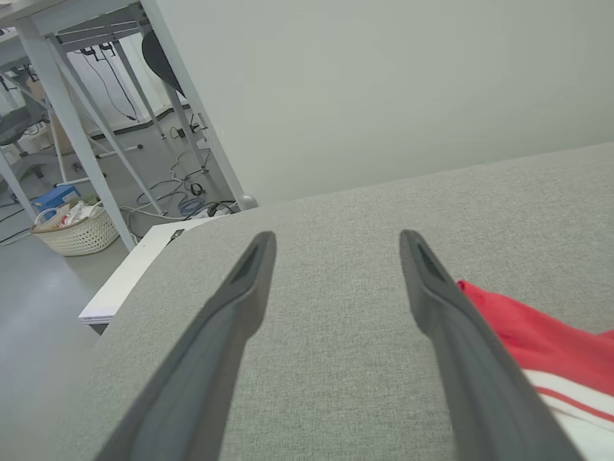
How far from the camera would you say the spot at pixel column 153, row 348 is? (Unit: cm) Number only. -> 32.6
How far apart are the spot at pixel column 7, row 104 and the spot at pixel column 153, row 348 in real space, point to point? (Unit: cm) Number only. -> 282.9
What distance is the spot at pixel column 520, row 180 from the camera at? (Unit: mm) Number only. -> 364
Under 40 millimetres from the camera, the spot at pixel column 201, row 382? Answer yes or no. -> no
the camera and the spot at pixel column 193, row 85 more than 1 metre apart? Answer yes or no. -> no
